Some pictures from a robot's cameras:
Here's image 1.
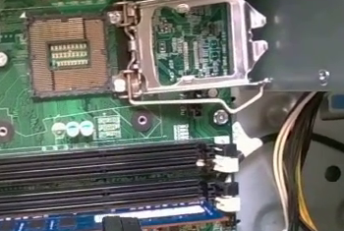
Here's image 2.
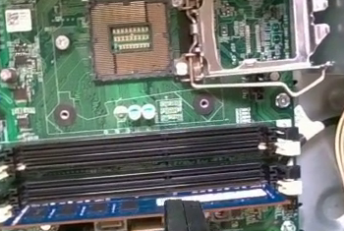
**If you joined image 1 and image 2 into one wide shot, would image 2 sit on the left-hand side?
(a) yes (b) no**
a

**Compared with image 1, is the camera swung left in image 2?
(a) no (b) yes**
b

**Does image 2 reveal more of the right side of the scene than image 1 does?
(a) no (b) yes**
a

